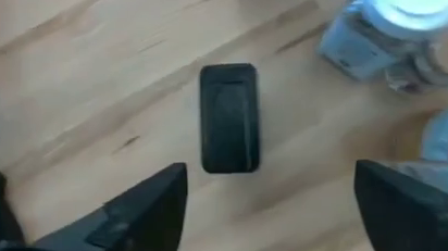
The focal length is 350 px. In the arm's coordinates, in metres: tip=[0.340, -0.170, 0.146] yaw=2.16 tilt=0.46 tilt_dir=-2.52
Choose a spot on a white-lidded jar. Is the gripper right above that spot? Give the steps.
White-lidded jar: pixel (411, 2)
Going straight down, the gripper lands at: (257, 168)
Gap right in the image ≈ 0.068 m
Gap up in the image ≈ 0.073 m
Image right, in the arm's axes = (cos(yaw), sin(yaw)) = (cos(2.16), sin(2.16)) = (-0.556, 0.831)
Image up, in the arm's axes = (-sin(yaw), cos(yaw)) = (-0.831, -0.556)
Move = gap right × image right + gap up × image up = 0.068 × (-0.556, 0.831) + 0.073 × (-0.831, -0.556) = (-0.098, 0.016) m
New position = tip + move = (0.340, -0.170) + (-0.098, 0.016) = (0.242, -0.154) m
Length of the move = √((-0.098)² + 0.016²) = 0.099 m
Lined up (within 0.02 m)? 0.099 ≥ 0.02, so no
